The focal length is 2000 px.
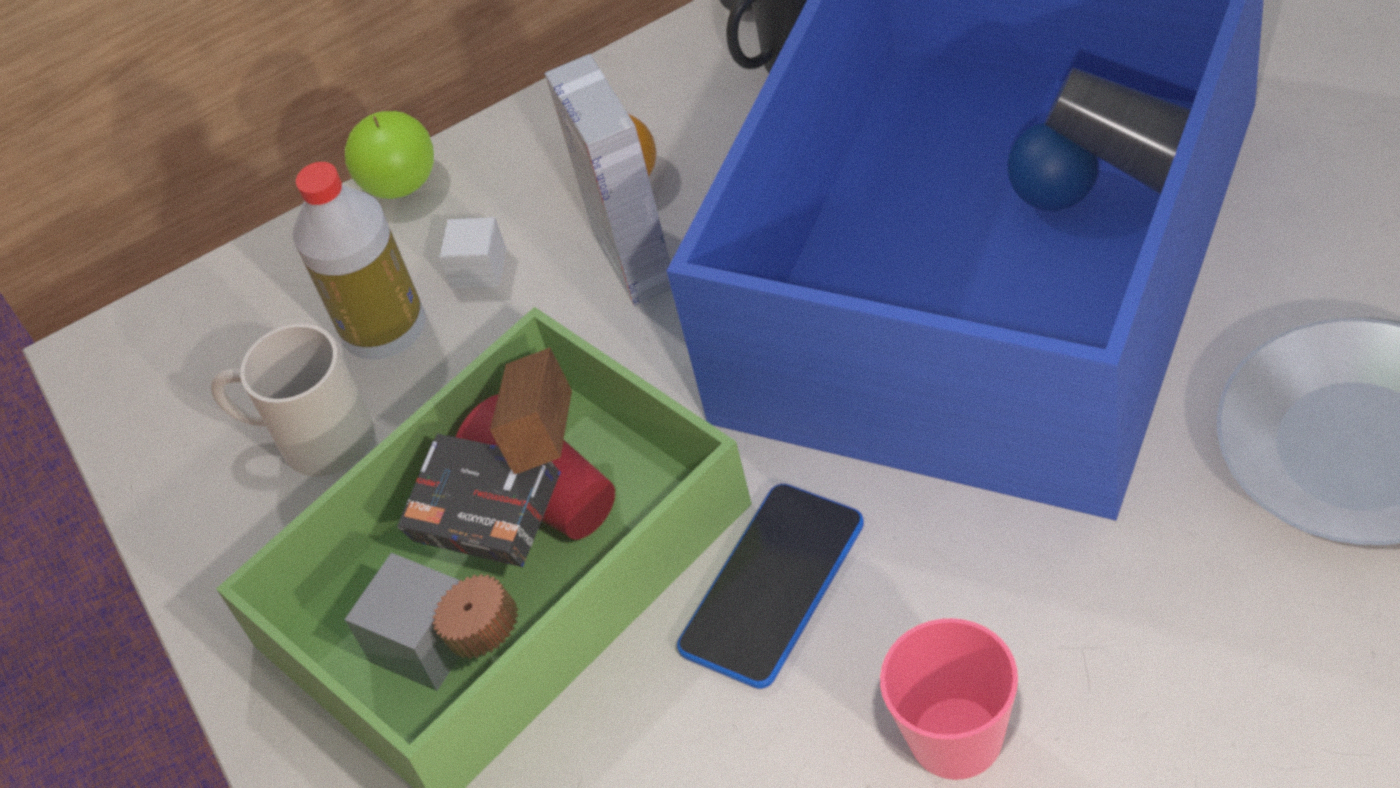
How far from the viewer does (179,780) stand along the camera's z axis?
2250mm

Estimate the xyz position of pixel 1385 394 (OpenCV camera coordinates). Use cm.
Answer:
(46.7, 0.0, 136.3)

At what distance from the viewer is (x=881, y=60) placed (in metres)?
1.610

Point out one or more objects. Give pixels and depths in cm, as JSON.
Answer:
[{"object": "mug", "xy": [310, 418], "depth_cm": 142.2}, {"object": "box", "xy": [611, 177], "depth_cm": 141.9}]

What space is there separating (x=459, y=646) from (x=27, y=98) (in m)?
0.730

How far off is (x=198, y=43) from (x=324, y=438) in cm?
50.5

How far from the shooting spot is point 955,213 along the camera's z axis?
60.08 inches

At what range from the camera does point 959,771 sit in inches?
48.47

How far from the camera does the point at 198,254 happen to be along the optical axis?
1.926 meters

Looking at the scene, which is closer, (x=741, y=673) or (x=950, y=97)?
(x=741, y=673)

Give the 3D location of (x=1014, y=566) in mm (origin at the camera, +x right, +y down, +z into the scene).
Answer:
(209, 115, 1332)

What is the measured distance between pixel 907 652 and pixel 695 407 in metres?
0.300

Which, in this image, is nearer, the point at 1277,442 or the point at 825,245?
the point at 1277,442

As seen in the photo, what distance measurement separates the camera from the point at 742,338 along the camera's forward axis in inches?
52.80

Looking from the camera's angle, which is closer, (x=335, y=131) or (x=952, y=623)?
(x=952, y=623)

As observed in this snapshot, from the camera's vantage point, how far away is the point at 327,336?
1.434m

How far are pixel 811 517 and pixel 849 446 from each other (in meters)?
0.060

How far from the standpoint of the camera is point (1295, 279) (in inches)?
56.68
